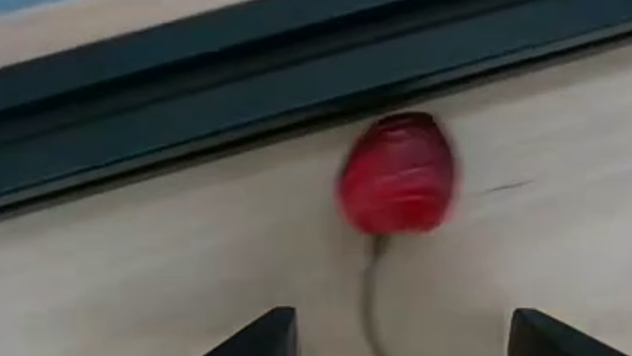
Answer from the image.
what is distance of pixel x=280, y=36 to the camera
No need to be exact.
12 cm
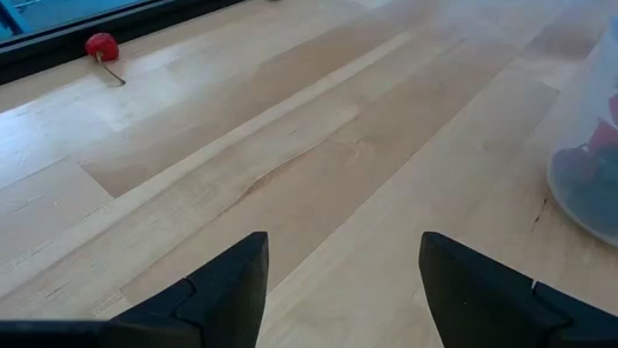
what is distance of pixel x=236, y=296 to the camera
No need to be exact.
8 cm
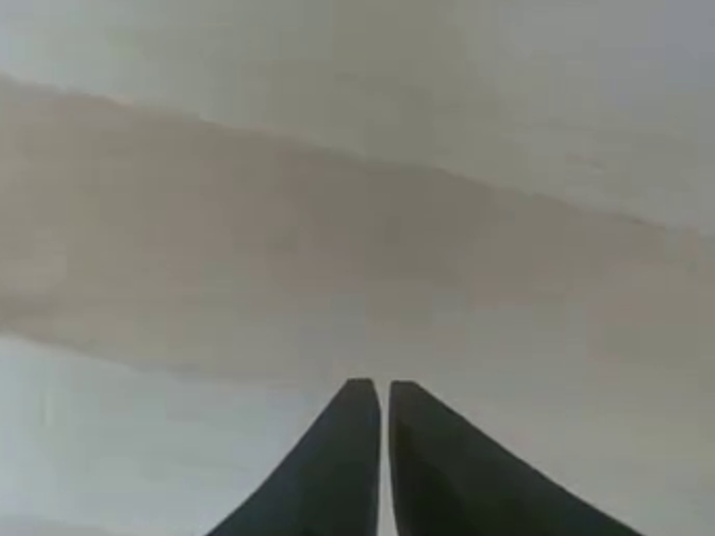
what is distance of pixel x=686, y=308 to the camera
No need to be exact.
11 cm
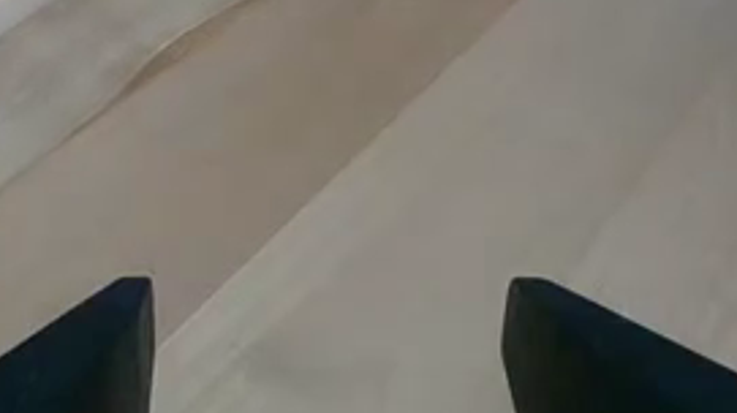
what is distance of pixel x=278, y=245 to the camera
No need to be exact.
17 cm
